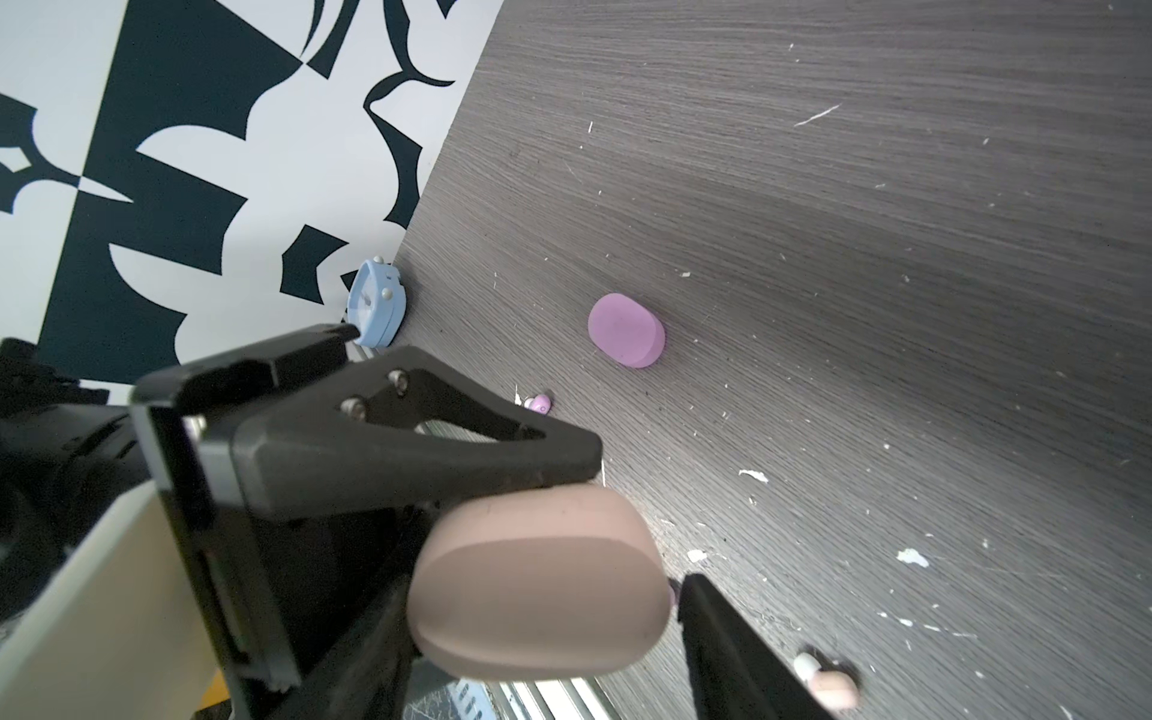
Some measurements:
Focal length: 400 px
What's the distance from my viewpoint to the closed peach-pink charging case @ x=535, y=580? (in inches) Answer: around 3.4in
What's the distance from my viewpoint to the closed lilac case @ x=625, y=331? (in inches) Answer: around 11.3in
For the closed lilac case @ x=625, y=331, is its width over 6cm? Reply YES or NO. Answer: NO
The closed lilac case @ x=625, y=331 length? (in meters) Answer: around 0.062m
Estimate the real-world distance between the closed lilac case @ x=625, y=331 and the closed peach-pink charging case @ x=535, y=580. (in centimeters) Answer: around 21.8cm
